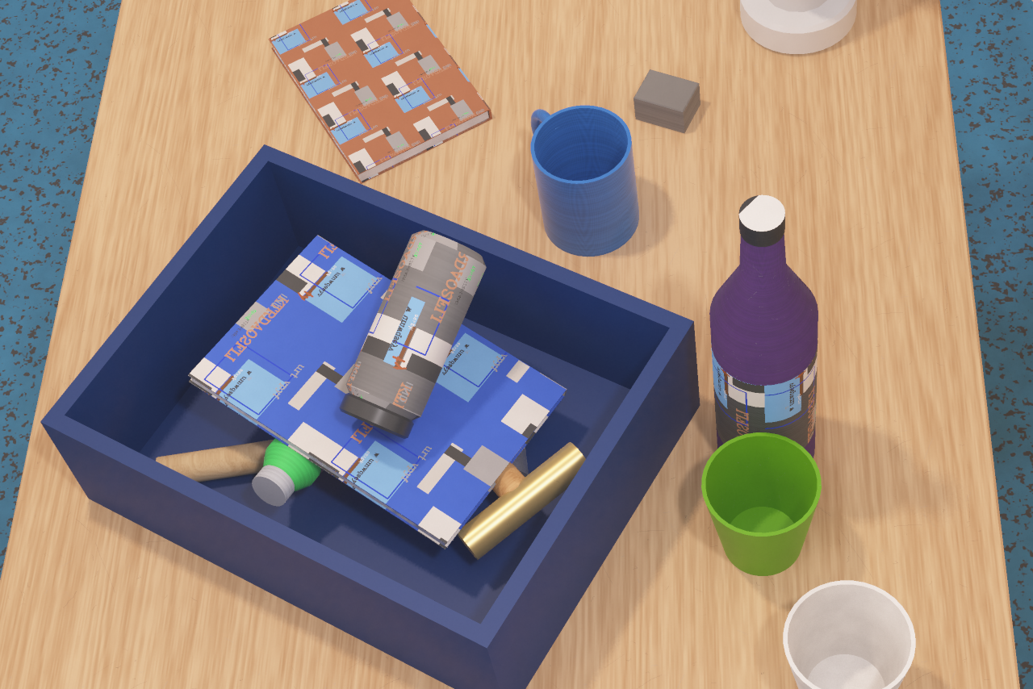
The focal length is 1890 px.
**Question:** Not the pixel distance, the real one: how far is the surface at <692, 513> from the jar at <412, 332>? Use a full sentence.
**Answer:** Taking depth into account, the surface at <692, 513> and the jar at <412, 332> are 26 cm apart.

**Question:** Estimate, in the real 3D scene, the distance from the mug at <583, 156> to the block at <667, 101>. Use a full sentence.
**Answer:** The straight-line distance between the mug at <583, 156> and the block at <667, 101> is 10 cm.

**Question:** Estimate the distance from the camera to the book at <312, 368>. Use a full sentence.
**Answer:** The scene depth at the book at <312, 368> is 146 cm.

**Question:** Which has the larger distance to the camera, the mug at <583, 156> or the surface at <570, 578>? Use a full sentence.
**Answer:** Between the mug at <583, 156> and the surface at <570, 578>, the more distant from the lens is the mug at <583, 156>.

